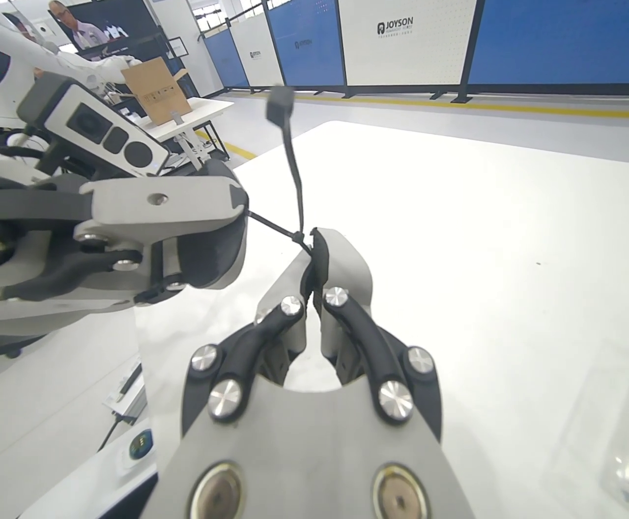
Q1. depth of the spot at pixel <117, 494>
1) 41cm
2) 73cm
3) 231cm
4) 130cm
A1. 1)

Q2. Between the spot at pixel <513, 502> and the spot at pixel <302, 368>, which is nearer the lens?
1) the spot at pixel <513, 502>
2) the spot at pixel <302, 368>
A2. 1)

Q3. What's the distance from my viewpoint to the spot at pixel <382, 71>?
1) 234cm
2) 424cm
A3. 1)

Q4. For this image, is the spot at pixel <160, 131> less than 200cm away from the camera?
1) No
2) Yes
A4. 2)

